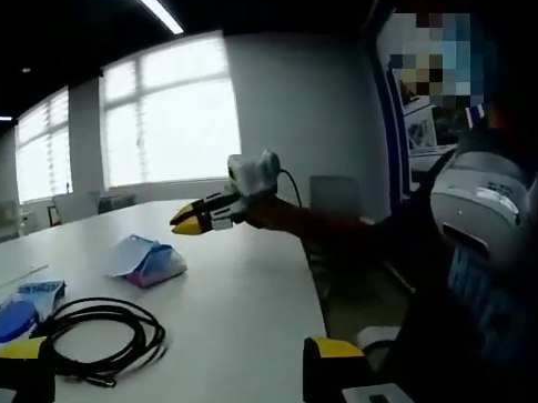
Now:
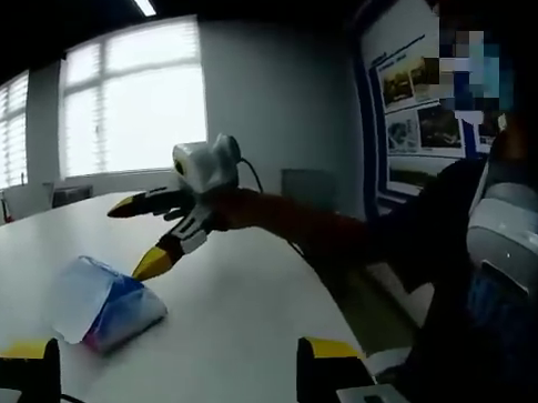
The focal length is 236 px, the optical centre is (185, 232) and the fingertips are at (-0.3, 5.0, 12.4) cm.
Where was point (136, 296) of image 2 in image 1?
[168, 253]
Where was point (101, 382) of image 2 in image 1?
[140, 300]
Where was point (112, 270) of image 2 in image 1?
[153, 241]
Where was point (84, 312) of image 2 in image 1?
[136, 260]
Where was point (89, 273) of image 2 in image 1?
[136, 244]
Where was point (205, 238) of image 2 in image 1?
[232, 225]
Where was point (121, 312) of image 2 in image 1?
[157, 262]
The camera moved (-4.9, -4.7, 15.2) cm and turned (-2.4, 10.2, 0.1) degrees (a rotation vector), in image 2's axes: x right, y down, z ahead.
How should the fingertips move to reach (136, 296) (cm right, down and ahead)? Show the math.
Same point in image 1: (168, 253)
Lens distortion: too large to triangulate
Estimated depth ≈ 23.7 cm
Right of the camera ≈ -5.1 cm
Down from the camera ≈ 6.7 cm
From the fingertips = (right, down, depth) - fingertips = (-5.1, 6.7, 23.7) - (-0.3, 5.0, 12.4) = (-4.8, 1.7, 11.3) cm
Between the fingers? no
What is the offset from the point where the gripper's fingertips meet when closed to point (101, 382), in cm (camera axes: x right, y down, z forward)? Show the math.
Same point in image 1: (140, 300)
Lens distortion: too large to triangulate
Estimated depth ≈ 16.6 cm
Right of the camera ≈ -7.4 cm
Down from the camera ≈ 13.1 cm
From the fingertips = (right, down, depth) - fingertips = (-7.4, 13.1, 16.6) - (-0.3, 5.0, 12.4) = (-7.1, 8.1, 4.2) cm
Between the fingers? no
